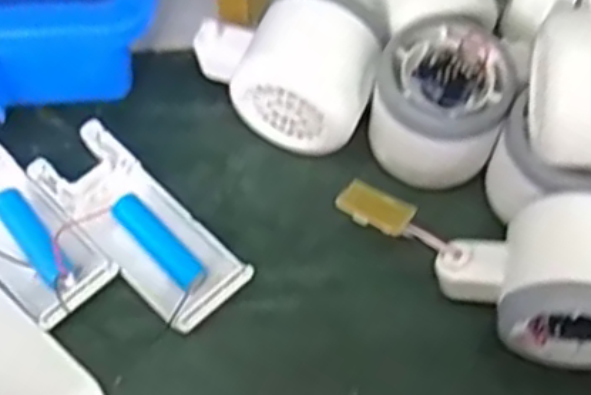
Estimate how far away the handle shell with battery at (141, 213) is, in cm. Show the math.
Opposite edges: (36, 159), (200, 324)
Real span: about 10.1 cm
Apparent span = sqrt((200 - 36)^2 + (324 - 159)^2) = 233 px
Focal length: about 880 px
Depth = focal length * real span / apparent span = 880 * 10.1 / 233 = 38.1 cm
